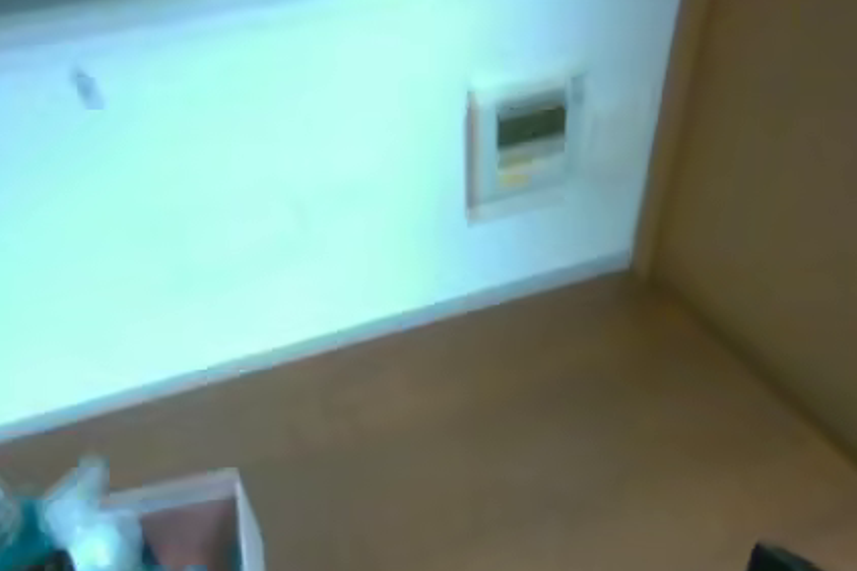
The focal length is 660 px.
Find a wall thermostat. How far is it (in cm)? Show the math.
Pixel: (526, 112)
Opposite edges: (525, 82), (525, 200)
Size in the image = 200 - 82 = 118 px
True size ≈ 13.0 cm
Distance from the camera = focal length × true size / size in the image = 660 × 13.0 / 118 = 72.7 cm
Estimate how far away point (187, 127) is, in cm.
59.6
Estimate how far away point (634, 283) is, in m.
0.820
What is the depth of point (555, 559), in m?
0.551
